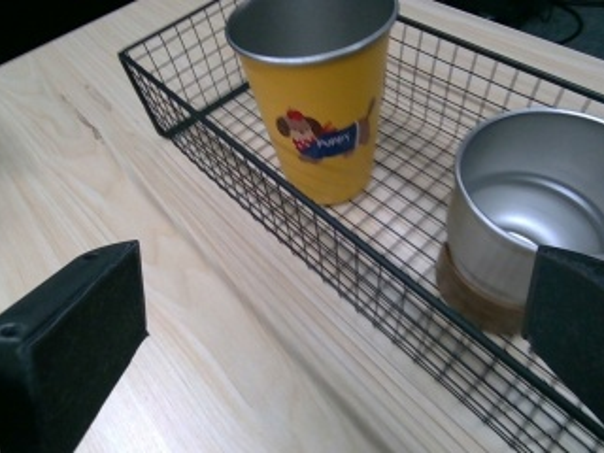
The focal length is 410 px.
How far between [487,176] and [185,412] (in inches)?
7.61

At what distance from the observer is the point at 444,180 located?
10.90 inches

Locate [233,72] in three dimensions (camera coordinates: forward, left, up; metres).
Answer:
(0.374, 0.063, 0.141)

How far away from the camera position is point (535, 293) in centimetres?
8.7

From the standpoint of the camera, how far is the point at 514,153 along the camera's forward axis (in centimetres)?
19.9

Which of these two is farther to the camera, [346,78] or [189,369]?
[189,369]

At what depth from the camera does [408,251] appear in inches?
9.76

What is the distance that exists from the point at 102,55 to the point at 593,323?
1.554 feet

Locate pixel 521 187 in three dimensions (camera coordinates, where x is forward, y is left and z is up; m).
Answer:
(0.206, -0.109, 0.019)

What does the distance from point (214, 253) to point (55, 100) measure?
253 mm

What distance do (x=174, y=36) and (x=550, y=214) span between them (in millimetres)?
392

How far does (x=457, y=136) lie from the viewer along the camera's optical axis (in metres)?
0.294

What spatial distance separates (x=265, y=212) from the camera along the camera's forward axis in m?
0.278

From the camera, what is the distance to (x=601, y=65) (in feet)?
1.078

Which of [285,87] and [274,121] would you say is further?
[274,121]

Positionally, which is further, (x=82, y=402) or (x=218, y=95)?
(x=218, y=95)

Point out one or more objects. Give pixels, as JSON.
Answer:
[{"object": "wire basket", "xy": [204, 157]}]

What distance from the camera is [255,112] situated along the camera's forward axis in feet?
1.112
